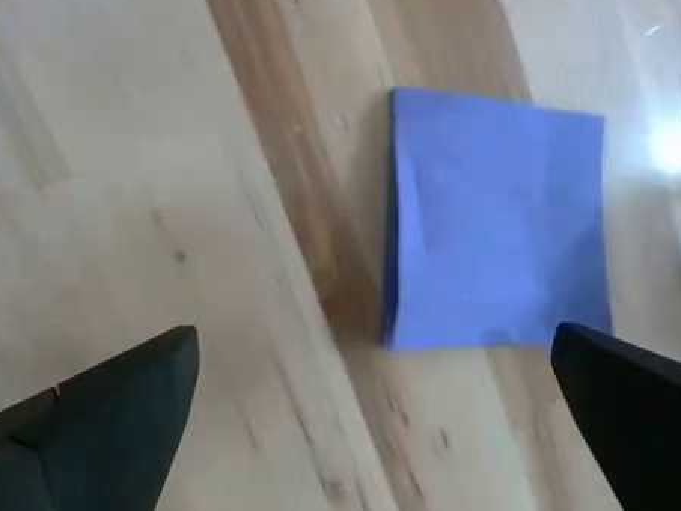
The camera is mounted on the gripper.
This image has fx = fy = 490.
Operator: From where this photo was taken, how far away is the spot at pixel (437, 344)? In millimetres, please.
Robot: 144 millimetres from the camera.
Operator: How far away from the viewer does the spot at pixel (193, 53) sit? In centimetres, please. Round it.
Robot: Its depth is about 13 centimetres.
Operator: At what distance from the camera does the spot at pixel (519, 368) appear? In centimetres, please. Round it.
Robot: Estimated at 16 centimetres.
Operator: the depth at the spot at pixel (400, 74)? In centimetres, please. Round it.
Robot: The spot at pixel (400, 74) sits about 14 centimetres away.
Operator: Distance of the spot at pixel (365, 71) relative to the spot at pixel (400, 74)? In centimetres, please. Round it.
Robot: Around 1 centimetre, point to point.
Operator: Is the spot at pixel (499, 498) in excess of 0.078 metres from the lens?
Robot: Yep.
